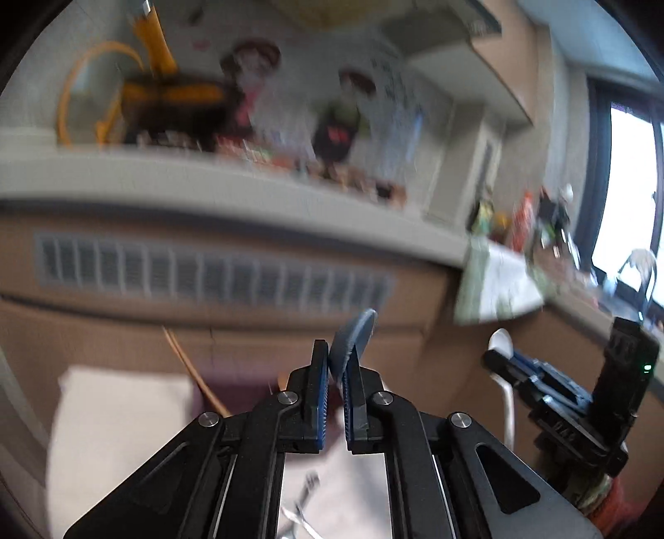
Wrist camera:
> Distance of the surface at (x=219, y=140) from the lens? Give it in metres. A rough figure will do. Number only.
0.47
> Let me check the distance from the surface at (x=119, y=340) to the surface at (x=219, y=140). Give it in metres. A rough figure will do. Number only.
0.45
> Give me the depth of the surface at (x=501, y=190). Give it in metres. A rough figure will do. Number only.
0.93
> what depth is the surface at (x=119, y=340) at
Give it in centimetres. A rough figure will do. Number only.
27
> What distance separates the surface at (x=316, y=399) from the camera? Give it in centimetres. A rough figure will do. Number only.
8
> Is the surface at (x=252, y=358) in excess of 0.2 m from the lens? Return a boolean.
true
